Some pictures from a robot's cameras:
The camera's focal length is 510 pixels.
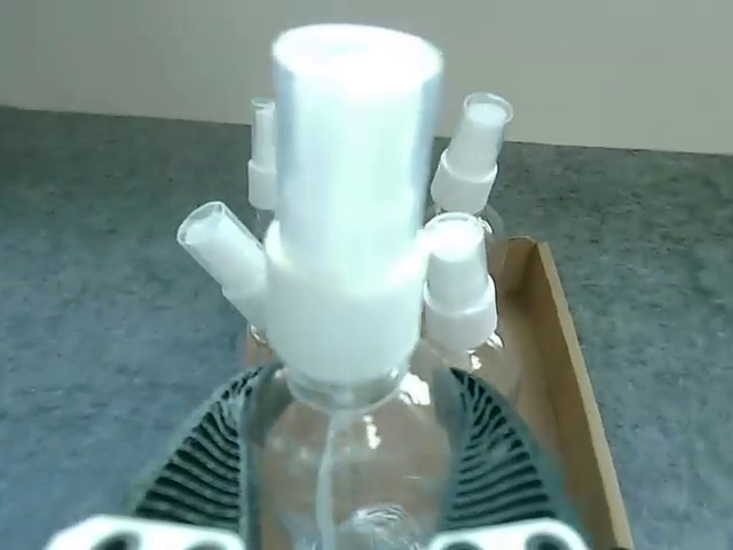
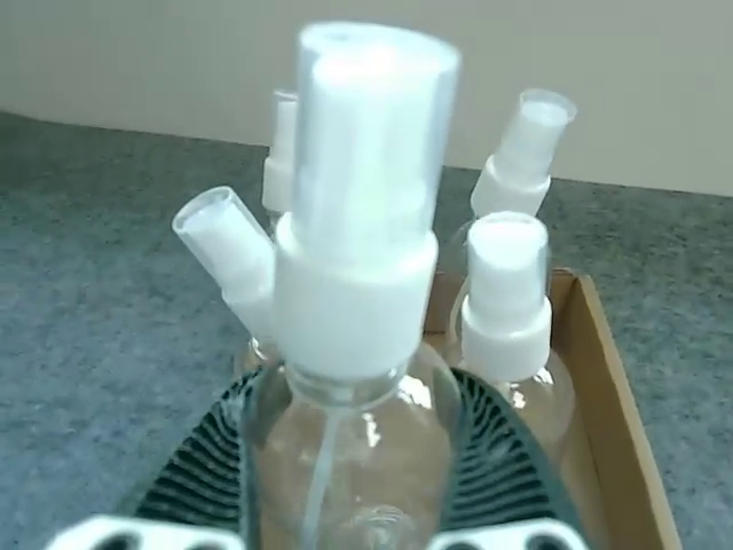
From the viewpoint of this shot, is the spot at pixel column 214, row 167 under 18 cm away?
no
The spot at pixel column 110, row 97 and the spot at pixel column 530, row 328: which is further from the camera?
the spot at pixel column 110, row 97
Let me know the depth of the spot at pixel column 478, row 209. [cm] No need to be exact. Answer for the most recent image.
18 cm
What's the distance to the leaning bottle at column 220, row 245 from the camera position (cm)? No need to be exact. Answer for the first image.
16 cm
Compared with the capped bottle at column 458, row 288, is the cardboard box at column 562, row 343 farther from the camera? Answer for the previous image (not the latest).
yes
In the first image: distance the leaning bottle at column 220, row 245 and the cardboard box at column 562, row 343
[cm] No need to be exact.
16 cm
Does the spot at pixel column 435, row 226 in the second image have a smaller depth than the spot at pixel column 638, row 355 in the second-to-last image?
no
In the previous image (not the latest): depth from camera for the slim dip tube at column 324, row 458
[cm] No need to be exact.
10 cm
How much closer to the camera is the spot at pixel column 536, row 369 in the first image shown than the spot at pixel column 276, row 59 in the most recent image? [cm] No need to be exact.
15 cm
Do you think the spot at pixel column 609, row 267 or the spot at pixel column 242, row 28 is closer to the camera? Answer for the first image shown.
the spot at pixel column 609, row 267
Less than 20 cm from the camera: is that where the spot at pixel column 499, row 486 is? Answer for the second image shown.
yes
